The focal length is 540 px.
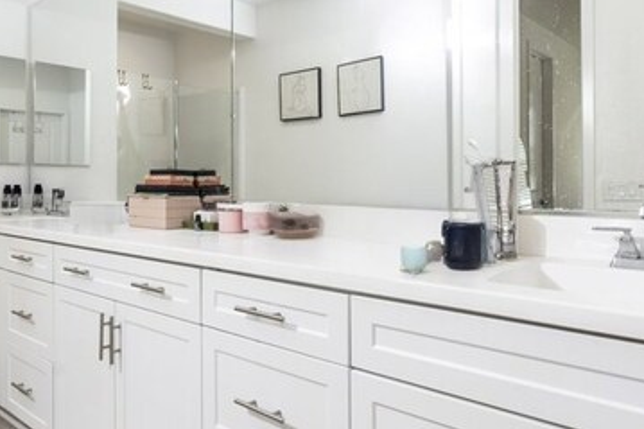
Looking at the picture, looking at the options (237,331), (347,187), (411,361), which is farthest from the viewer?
(347,187)

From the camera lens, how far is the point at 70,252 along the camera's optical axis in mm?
1755

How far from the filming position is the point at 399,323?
1.08 meters

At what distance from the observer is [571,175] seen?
1.55 meters

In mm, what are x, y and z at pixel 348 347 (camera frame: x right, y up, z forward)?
(47, -268, 1131)

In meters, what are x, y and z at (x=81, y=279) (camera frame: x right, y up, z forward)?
(-0.81, -0.22, 1.71)

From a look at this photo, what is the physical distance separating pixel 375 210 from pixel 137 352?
880 mm

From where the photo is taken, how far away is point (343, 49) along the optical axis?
1.90 metres

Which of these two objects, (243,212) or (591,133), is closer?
(591,133)

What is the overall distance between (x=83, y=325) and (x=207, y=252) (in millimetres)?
646

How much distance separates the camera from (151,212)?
2083 mm

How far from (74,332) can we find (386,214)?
1.11m

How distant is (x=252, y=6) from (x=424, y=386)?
5.35ft

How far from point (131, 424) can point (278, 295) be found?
2.35 feet

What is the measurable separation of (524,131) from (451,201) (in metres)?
0.28

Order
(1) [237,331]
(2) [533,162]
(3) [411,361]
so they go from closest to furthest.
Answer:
(3) [411,361] → (1) [237,331] → (2) [533,162]

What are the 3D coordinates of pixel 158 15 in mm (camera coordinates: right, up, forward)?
(-763, 929, 2436)

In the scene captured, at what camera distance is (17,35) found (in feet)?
10.1

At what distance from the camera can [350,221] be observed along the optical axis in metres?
1.90

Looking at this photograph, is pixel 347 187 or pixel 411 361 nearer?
pixel 411 361

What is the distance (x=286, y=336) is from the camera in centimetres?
122

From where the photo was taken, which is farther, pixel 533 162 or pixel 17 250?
pixel 17 250

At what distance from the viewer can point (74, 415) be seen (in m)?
1.74
